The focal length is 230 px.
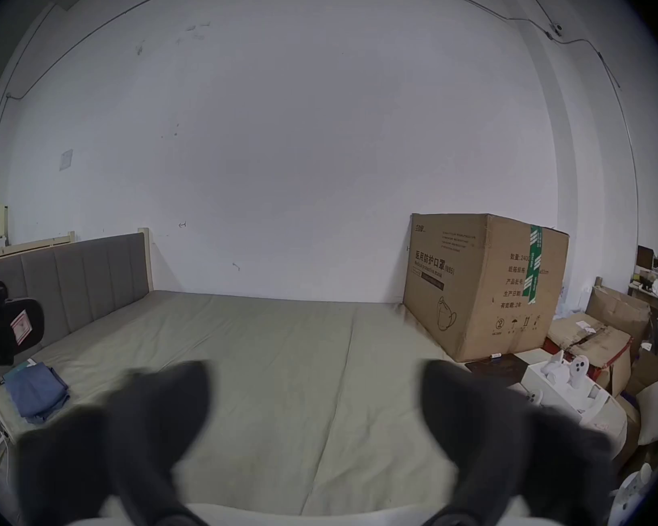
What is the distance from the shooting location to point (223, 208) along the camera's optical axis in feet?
3.608

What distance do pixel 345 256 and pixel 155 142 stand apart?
52.33 inches

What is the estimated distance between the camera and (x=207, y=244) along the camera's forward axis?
1.128 metres

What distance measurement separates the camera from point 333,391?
1.754 ft

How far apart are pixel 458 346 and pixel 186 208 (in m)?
1.428

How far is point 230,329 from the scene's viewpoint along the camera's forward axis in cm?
79.6

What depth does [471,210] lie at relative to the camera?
1.153 m

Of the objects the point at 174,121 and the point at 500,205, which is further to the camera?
the point at 500,205

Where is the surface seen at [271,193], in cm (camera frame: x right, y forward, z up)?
(-29.2, 110.1, 35.4)

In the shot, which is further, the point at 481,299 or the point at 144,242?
the point at 144,242

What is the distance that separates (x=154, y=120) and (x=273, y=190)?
0.946m

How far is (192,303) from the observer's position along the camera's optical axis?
99.7 cm

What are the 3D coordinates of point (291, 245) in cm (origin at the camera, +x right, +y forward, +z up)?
(-19.4, 115.7, 9.2)

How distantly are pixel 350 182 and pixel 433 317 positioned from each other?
75.0cm

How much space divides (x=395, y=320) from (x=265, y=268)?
70.5cm

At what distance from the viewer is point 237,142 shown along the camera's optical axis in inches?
40.79

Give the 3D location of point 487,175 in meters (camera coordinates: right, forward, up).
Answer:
(0.972, 1.111, 0.522)

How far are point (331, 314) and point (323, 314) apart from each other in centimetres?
3.7

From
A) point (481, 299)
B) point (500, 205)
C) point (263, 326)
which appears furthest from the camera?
point (500, 205)

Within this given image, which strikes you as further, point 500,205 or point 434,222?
point 500,205

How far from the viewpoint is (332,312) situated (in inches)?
41.53

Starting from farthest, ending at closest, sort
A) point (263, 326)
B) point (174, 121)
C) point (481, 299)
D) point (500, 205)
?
point (500, 205) → point (174, 121) → point (263, 326) → point (481, 299)

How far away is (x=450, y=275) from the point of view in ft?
2.593
